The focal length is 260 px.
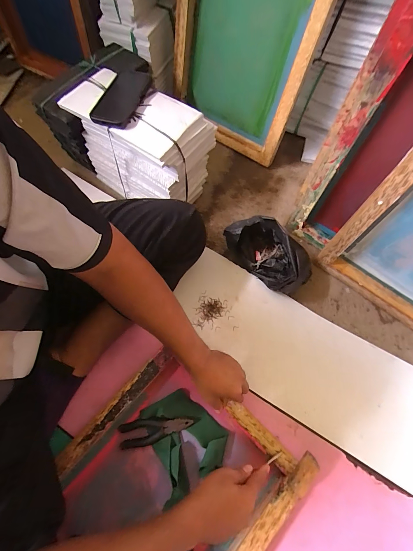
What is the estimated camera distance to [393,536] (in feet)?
1.54

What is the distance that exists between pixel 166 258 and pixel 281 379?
1.172 ft

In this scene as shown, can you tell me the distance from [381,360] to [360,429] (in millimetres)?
150

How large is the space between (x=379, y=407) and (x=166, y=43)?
41.27 inches

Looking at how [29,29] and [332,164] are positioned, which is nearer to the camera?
[332,164]

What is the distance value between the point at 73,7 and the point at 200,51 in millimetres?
344

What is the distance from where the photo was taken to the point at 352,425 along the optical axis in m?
0.52

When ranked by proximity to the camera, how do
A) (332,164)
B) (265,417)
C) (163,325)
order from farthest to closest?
(265,417) → (332,164) → (163,325)

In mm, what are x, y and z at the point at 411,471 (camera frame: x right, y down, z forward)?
(397, 379, 494)

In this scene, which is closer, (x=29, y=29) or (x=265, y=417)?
(x=265, y=417)

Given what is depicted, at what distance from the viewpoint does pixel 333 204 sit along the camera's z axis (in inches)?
23.46

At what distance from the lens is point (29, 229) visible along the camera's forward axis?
25.2 cm

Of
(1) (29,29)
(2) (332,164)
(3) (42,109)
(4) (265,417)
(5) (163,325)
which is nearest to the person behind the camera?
(5) (163,325)

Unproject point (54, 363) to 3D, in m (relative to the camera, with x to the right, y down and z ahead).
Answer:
(-0.300, 0.172, 0.505)

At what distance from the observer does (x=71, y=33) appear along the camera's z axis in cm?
73.9

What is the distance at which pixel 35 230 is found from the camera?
25.7 centimetres

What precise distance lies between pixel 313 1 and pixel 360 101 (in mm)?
297

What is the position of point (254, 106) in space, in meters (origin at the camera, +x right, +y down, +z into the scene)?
(0.143, -0.503, 0.764)

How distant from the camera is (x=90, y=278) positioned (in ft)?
1.15

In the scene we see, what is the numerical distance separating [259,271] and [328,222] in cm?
20.9

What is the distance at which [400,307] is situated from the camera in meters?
0.58

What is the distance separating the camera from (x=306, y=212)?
0.61 meters

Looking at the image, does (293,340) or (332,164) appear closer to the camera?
(332,164)
